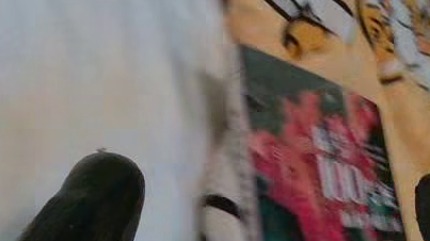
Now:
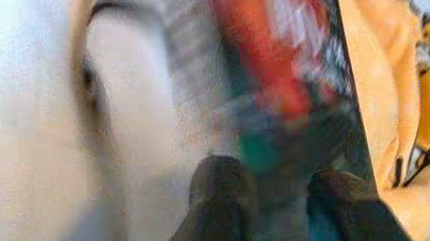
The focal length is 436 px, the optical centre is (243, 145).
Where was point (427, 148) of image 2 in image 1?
out of view
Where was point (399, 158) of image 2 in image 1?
out of view
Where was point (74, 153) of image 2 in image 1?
out of view
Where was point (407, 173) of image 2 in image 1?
out of view
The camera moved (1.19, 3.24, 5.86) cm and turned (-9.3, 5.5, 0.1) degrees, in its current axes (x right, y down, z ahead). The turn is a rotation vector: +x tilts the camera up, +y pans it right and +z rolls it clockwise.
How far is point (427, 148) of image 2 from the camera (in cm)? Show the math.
In image 1: out of view, so can't triangulate
Estimated depth ~ 38.8 cm
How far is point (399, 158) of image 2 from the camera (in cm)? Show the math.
In image 1: out of view, so can't triangulate
Estimated depth ~ 30.7 cm
